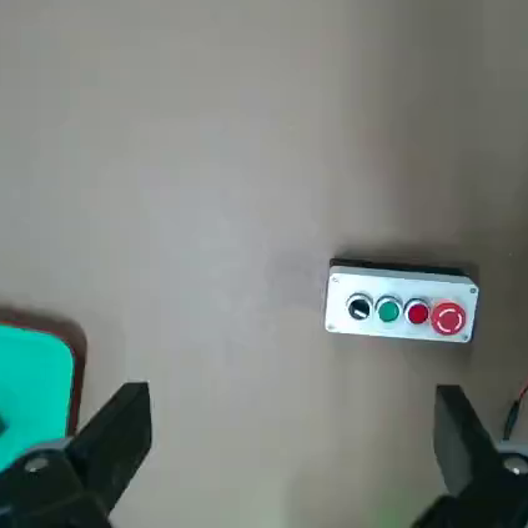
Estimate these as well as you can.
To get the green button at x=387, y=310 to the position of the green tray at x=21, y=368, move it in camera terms 460 mm left, 89 mm down and 76 mm forward.
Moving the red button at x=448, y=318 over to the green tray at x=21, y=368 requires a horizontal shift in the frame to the left.
